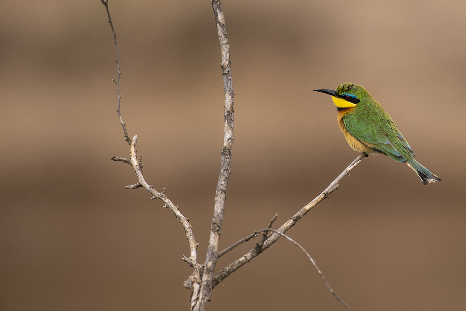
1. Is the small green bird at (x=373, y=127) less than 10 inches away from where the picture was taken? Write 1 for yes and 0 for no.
0
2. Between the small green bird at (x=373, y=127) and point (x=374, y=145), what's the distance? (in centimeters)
1.7 centimeters
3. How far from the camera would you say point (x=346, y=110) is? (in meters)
0.499 meters
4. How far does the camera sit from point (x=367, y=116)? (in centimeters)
48.0 centimeters
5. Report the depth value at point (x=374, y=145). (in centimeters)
46.7 centimeters
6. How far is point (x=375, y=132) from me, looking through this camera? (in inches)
18.5 inches
